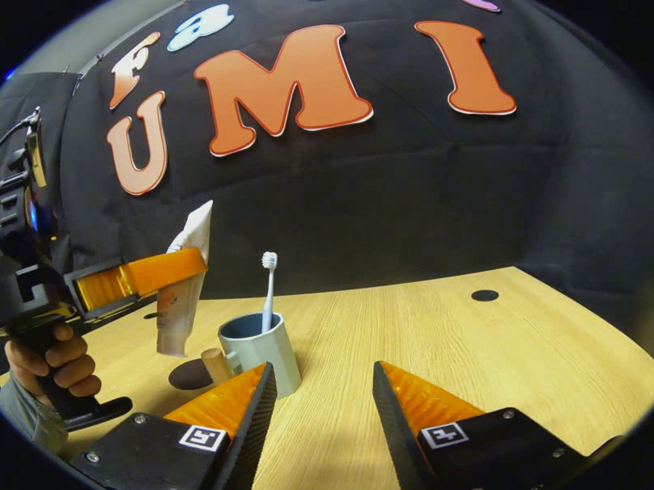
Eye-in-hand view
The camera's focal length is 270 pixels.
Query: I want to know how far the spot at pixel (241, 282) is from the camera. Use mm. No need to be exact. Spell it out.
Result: Six hundred thirty-seven millimetres.
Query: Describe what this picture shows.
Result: A toothbrush stands in a pale mug on a wooden table while a hand-held gripper holds a white tube nearby, with big letters on a black cloth behind.
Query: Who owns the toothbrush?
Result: I can't tell from the photo who owns the toothbrush.
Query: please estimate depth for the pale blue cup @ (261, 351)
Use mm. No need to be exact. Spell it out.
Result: Two hundred twenty-one millimetres.
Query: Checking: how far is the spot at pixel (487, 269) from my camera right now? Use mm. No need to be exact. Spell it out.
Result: Five hundred thirteen millimetres.
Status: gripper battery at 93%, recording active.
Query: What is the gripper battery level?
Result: 93%
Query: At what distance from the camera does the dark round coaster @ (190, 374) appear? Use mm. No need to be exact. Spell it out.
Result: Two hundred eighty-six millimetres.
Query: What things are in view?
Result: Mug, toothbrush, white tube, grippers, wooden table, letters
